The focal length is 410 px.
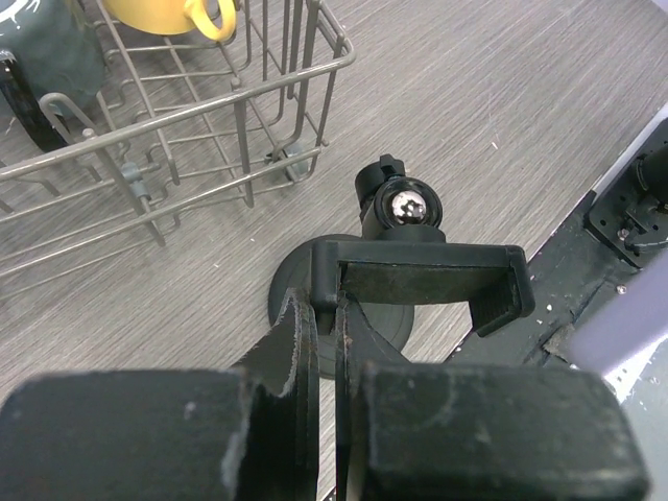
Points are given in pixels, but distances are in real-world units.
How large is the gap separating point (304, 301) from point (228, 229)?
20.9cm

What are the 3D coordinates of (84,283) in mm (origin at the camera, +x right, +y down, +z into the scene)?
(-181, 22, 293)

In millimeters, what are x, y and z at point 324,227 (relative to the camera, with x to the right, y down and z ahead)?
(-9, -21, 340)

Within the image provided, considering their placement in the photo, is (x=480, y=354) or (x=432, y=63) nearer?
(x=480, y=354)

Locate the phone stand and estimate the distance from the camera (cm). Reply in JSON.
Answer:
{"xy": [423, 273], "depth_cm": 13.6}

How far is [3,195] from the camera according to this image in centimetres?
30.2

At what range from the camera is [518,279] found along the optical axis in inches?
5.29

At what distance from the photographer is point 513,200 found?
15.03 inches

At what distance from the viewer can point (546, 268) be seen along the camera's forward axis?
1.192 ft

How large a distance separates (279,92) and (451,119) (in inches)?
6.62

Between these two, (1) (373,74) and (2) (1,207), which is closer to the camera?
(2) (1,207)

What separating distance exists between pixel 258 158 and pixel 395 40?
0.203 meters

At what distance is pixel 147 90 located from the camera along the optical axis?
0.347 metres

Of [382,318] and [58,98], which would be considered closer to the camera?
[58,98]

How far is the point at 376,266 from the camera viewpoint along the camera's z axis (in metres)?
0.131

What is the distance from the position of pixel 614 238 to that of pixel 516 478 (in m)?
0.429

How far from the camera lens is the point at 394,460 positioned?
0.104ft

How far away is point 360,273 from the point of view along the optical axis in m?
0.135
